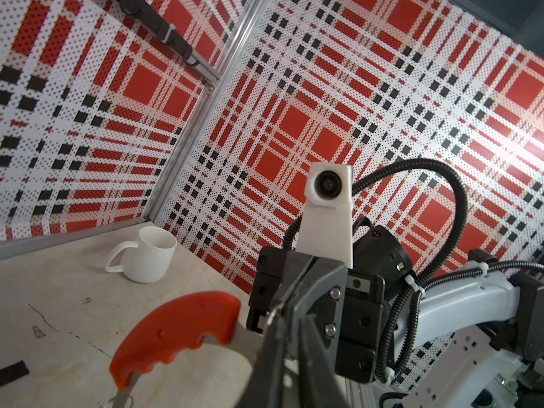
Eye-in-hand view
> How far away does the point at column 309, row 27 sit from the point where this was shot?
About 25.3 inches.
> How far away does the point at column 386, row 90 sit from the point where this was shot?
About 24.2 inches.
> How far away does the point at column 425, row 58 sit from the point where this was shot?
About 23.0 inches.
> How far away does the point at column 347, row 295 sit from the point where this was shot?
About 6.9 inches.
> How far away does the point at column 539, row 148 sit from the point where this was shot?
About 21.5 inches.
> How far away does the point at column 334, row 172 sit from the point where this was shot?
About 7.0 inches.
